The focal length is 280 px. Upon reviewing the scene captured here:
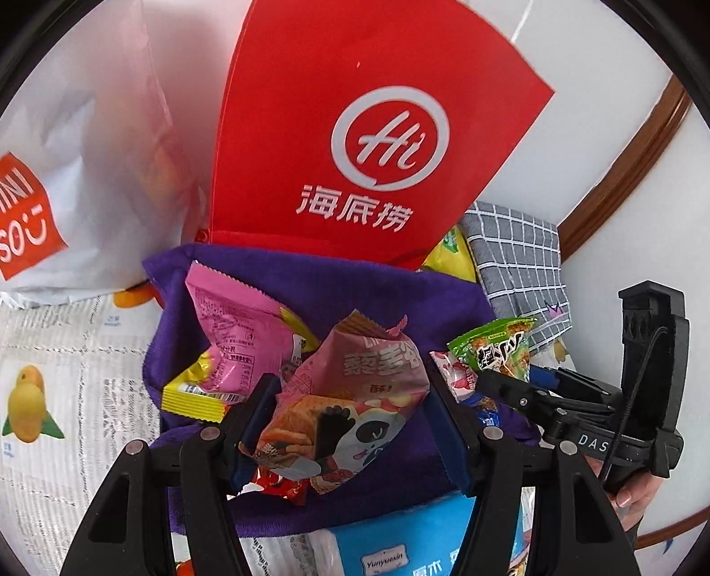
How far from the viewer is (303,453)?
0.084m

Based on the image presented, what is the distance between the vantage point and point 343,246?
24.4 centimetres

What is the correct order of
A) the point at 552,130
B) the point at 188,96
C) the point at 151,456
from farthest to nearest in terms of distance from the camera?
the point at 552,130 → the point at 188,96 → the point at 151,456

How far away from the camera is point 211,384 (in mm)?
127

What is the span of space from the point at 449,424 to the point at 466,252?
29.6cm

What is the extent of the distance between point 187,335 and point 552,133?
20.58 inches

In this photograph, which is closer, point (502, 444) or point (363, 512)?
point (502, 444)

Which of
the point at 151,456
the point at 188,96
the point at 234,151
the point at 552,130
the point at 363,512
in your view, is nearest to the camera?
the point at 151,456

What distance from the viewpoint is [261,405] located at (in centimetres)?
8.6

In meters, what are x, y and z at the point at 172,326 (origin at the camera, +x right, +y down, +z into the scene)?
(-0.120, 0.024, 0.152)

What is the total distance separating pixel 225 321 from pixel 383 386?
0.317ft

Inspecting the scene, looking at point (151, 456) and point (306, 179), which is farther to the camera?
point (306, 179)

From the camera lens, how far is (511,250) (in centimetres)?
38.1

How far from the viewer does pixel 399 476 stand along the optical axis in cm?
17.4

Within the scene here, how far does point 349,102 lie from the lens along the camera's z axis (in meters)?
0.138

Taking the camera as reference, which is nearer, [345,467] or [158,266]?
[345,467]

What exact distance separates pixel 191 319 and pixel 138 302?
6.5 cm

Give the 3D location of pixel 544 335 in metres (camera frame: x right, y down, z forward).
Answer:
(0.290, 0.067, 0.346)

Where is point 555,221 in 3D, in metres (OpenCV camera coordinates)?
(0.456, -0.160, 0.497)

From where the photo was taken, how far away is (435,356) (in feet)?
0.822

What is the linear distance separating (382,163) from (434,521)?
23.6cm

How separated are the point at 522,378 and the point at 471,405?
0.079 m

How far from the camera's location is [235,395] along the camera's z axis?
0.437ft
